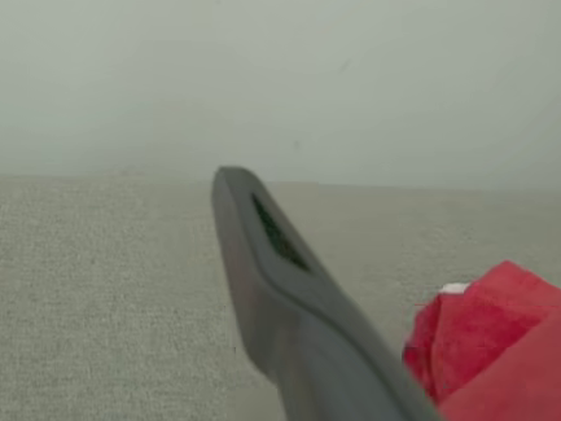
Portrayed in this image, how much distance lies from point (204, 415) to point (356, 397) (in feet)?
0.633

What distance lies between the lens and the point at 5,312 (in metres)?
0.272

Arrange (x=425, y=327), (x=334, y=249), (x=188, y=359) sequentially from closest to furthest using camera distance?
(x=188, y=359) < (x=425, y=327) < (x=334, y=249)

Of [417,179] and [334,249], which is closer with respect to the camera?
[334,249]

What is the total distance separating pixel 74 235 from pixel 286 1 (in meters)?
0.383

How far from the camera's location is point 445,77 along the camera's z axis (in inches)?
28.90

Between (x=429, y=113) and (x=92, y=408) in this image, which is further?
(x=429, y=113)

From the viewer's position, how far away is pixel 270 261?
89mm

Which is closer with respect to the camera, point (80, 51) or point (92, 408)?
point (92, 408)

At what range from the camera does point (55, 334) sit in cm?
26.9

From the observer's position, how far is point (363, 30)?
676 mm

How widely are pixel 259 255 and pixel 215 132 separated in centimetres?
60.8

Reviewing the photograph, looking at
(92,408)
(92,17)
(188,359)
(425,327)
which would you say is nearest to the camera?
(92,408)

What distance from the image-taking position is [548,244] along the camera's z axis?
17.23 inches

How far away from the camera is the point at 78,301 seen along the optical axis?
0.290m

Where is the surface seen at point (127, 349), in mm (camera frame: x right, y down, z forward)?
(-63, 60, 273)

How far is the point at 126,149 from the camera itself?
2.189ft

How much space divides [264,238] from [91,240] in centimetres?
26.4

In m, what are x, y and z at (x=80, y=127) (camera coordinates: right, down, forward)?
(-0.200, -0.084, 0.637)

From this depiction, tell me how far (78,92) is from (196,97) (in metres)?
0.122

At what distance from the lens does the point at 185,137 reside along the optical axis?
680mm

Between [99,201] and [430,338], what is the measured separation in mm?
191

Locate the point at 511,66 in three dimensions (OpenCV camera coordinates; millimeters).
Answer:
(231, -152, 751)
